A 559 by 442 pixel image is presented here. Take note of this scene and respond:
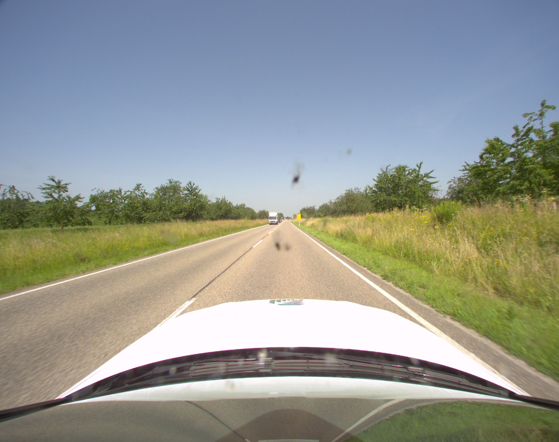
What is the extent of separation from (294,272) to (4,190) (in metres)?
36.5

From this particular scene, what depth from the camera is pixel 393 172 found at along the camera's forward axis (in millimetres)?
29865

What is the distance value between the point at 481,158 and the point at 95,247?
71.8ft

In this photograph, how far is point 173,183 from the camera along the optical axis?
2005 inches

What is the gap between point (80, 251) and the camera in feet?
27.9

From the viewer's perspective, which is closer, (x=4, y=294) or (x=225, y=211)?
(x=4, y=294)

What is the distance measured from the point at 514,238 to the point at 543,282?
7.17 ft

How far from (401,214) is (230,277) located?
10925 millimetres

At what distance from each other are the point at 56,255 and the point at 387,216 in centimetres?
1727

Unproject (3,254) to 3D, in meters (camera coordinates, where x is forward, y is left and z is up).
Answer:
(7.39, 9.90, -1.20)

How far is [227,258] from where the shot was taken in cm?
843

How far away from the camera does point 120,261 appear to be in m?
8.05

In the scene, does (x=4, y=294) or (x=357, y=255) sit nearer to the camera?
(x=4, y=294)

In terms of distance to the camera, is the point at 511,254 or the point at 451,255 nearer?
the point at 511,254

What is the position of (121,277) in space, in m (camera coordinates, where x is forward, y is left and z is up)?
(5.75, 4.46, -1.57)

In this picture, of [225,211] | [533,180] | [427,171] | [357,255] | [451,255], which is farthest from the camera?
[225,211]

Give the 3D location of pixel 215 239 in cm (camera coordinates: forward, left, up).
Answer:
(1703, 553, -155)

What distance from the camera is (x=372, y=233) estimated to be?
407 inches

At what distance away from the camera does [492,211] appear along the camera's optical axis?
7.10 meters

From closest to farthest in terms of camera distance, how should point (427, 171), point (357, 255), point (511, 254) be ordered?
point (511, 254)
point (357, 255)
point (427, 171)

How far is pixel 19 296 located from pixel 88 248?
20.6 ft

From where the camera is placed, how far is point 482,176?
14442 millimetres

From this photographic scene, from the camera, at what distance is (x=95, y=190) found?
37419 millimetres
